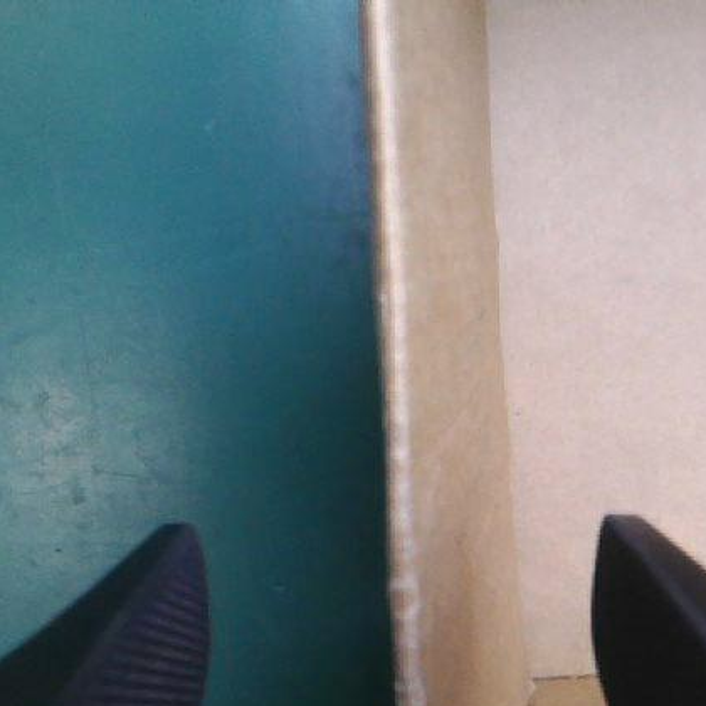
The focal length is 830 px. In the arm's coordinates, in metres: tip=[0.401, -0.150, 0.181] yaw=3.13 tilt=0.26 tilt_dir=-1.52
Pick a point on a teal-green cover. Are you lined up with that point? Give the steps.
Teal-green cover: at (118, 261)
Going straight down, the gripper lands at: (404, 449)
Offset right in the image ≈ -0.071 m
Offset up in the image ≈ 0.049 m
Image right, in the arm's axes = (cos(yaw), sin(yaw)) = (cos(3.13), sin(3.13)) = (-1.000, 0.012)
Image up, in the arm's axes = (-sin(yaw), cos(yaw)) = (-0.012, -1.000)
Move = offset right × image right + offset up × image up = -0.071 × (-1.000, 0.012) + 0.049 × (-0.012, -1.000) = (0.070, -0.050) m
New position = tip + move = (0.401, -0.150) + (0.070, -0.050) = (0.471, -0.200) m
Distance to move = √(0.070² + (-0.050)²) = 0.086 m
Lined up (within 0.02 m)? 0.086 ≥ 0.02, so no
